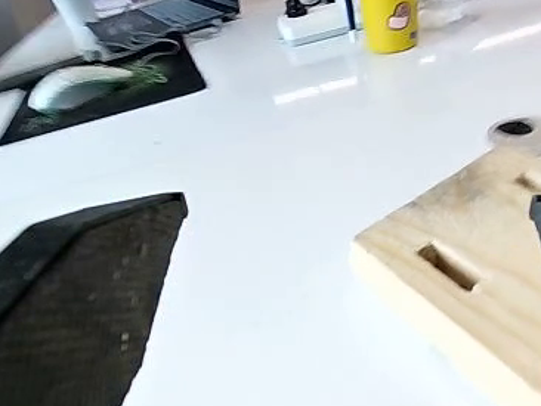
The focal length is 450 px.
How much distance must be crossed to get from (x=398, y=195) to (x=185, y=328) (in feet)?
0.516

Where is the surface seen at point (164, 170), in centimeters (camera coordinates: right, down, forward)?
(-9.1, -2.9, 41.8)

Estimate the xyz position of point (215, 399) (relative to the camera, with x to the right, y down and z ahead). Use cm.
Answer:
(-2.4, 9.0, 21.9)

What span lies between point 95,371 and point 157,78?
621 millimetres

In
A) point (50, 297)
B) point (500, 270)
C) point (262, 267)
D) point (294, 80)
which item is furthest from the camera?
point (294, 80)

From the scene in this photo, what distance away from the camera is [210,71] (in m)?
0.634

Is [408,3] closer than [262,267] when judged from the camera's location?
No

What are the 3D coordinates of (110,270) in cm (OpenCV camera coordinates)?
(-2.4, 1.0, 7.6)

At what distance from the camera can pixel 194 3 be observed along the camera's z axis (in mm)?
995

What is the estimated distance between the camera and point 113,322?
3.01 inches

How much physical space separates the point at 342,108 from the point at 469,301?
0.931 feet

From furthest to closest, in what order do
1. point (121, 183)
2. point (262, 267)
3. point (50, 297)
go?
1. point (121, 183)
2. point (262, 267)
3. point (50, 297)

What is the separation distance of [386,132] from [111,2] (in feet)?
3.411

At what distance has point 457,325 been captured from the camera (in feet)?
0.591

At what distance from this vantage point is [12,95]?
2.420ft

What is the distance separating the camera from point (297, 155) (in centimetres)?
38.2

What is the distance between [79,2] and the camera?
108.1 cm

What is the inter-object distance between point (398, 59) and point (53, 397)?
0.512 m

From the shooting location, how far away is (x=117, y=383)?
7.7 centimetres

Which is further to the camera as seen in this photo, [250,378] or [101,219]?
[250,378]

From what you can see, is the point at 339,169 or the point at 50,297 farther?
the point at 339,169

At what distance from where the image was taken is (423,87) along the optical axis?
0.429 metres

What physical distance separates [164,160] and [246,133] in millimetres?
78
